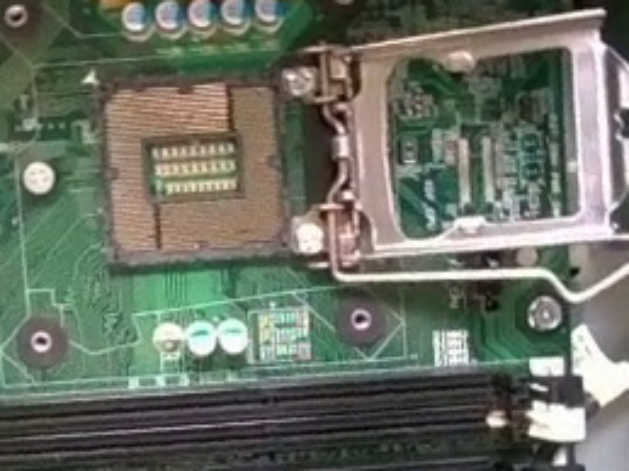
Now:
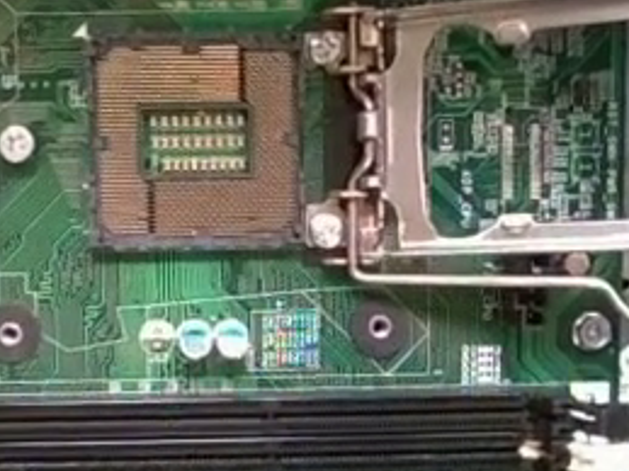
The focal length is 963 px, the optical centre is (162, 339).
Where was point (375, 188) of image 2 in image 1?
[349, 200]
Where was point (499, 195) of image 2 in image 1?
[458, 200]
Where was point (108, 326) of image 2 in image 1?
[125, 331]
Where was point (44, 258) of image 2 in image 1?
[67, 275]
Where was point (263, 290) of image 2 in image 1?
[258, 292]
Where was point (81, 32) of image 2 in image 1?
[90, 79]
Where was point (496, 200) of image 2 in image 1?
[456, 204]
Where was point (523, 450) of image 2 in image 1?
[490, 420]
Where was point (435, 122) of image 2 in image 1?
[400, 140]
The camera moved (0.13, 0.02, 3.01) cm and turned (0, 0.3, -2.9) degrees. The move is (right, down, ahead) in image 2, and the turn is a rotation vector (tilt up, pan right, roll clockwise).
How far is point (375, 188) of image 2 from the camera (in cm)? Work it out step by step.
In image 1: (349, 200)
Lens distortion: small
With the camera's turn undone = (349, 200) rotated by (0, -0.3, 2.9) degrees = (351, 210)
Parallax in x = 351 - 375 = -24 px
Pixels from centre = 351 - 162 = 189 px
Depth = (focal length * move right - pixels from centre * move ahead) / parallax = (963 * 0.13 - 189 * 3.01) / (-24) = (125.19 - 568.89) / (-24) = -443.7 / (-24) = 18.5 cm
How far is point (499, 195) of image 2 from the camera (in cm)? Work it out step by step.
In image 1: (458, 200)
Lens distortion: small
With the camera's turn undone = (458, 200) rotated by (0, -0.3, 2.9) degrees = (459, 215)
Parallax in x = 459 - 499 = -40 px
Pixels from centre = 459 - 162 = 297 px
Depth = (focal length * move right - pixels from centre * move ahead) / parallax = (963 * 0.13 - 297 * 3.01) / (-40) = (125.19 - 893.97) / (-40) = -768.78 / (-40) = 19.2 cm
